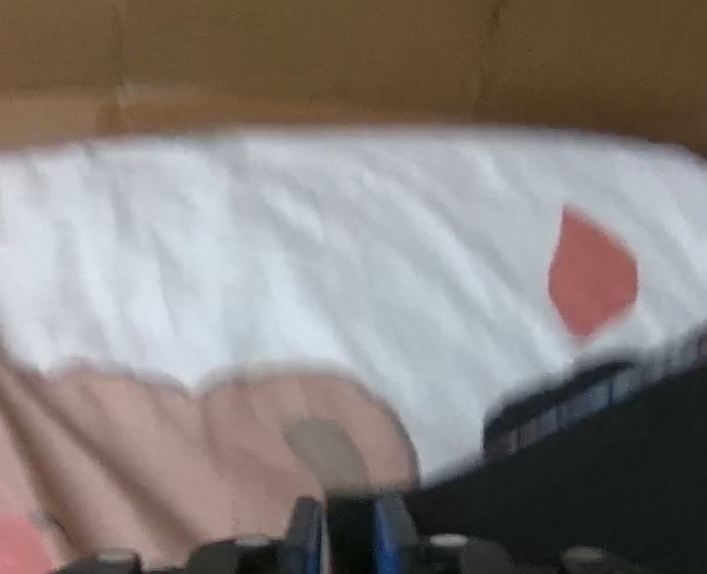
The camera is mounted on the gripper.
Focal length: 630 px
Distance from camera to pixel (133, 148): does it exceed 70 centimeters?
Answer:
No.
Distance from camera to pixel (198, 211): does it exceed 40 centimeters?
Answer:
No.
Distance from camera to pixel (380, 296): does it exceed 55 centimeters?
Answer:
No.
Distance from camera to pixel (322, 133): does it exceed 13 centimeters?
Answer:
Yes.
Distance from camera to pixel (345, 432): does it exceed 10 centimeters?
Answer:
Yes.
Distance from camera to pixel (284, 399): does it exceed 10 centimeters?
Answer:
Yes.
